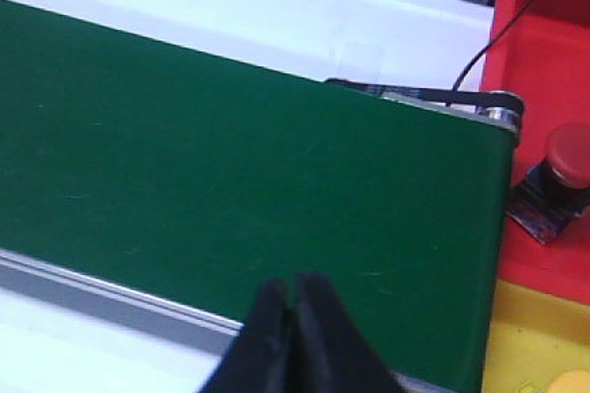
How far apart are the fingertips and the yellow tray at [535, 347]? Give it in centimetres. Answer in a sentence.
The gap from the gripper tips to the yellow tray at [535, 347] is around 30.0 cm.
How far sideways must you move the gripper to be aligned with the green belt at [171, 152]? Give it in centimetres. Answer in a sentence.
Relative to the jaws, the side-to-side position of the green belt at [171, 152] is 6.6 cm left.
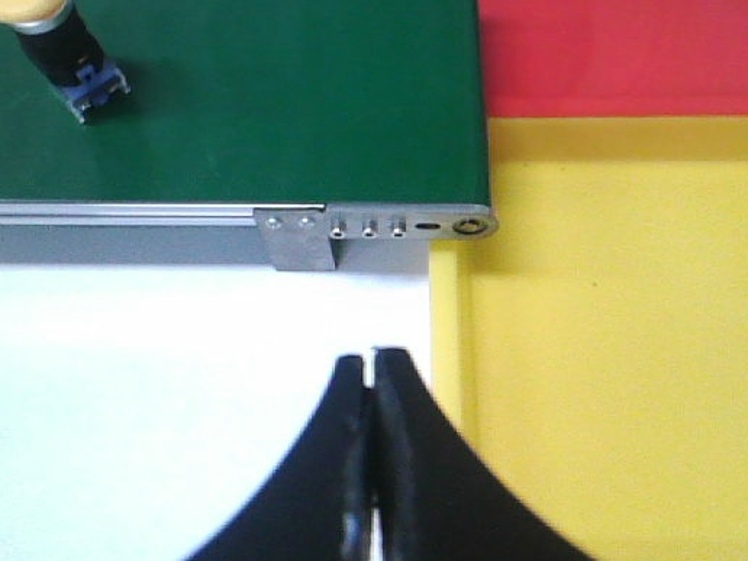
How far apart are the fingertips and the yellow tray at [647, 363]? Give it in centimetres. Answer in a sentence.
The gap from the gripper tips to the yellow tray at [647, 363] is around 28.1 cm.
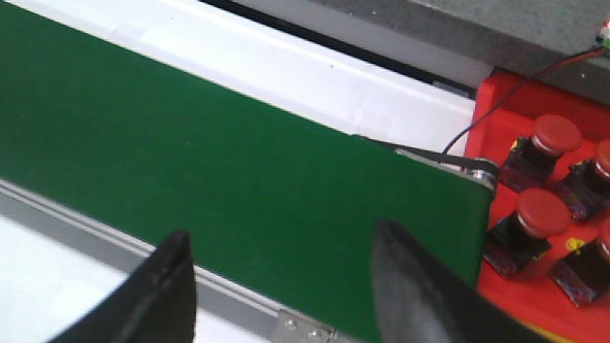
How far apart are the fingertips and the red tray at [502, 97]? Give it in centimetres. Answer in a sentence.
The gap from the gripper tips to the red tray at [502, 97] is around 44.9 cm.
